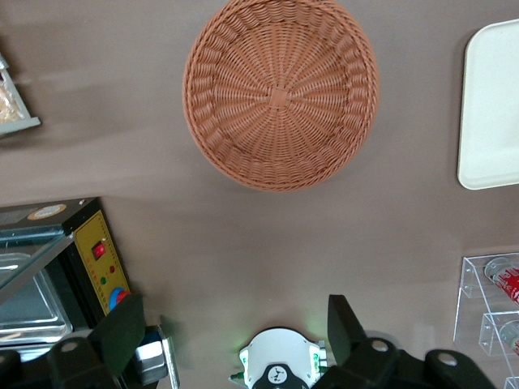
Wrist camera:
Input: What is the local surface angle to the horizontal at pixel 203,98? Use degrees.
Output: ~58°
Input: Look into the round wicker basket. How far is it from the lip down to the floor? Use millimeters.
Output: ~45 millimeters
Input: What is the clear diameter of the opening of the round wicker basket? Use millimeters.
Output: ~275 millimeters
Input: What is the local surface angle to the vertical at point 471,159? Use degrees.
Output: ~90°
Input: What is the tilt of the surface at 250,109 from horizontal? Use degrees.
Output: ~2°
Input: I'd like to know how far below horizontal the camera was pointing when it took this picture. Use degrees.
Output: ~68°
